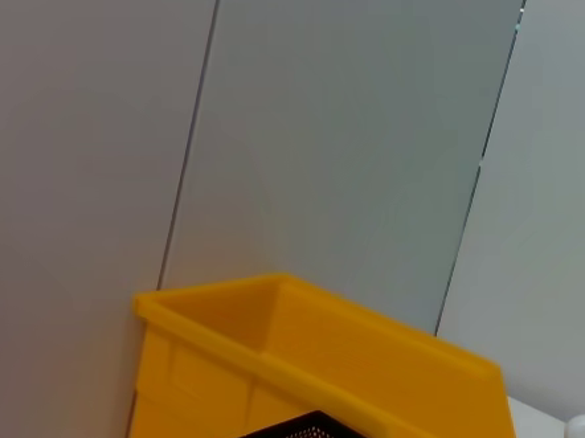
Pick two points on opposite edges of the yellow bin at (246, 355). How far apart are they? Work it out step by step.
Physical size ≈ 22.3 cm
Opposite edges: (138, 393), (503, 393)
Size in pixels = 503 - 138 = 365 px
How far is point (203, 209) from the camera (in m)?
0.514
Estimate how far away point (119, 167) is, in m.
0.450
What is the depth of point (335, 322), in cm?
56.5
